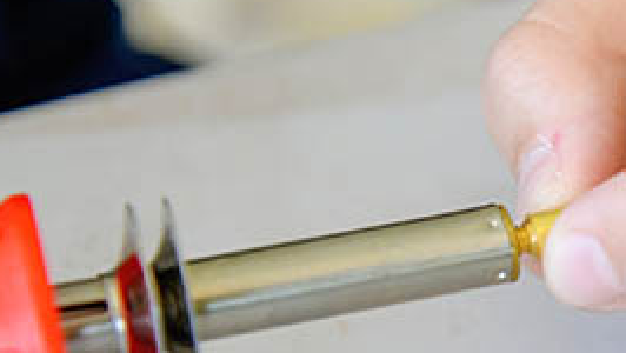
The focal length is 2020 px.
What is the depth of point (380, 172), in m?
0.450
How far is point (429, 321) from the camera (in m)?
0.409
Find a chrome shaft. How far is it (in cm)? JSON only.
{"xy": [278, 285], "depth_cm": 34.2}
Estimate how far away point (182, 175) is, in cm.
45.5
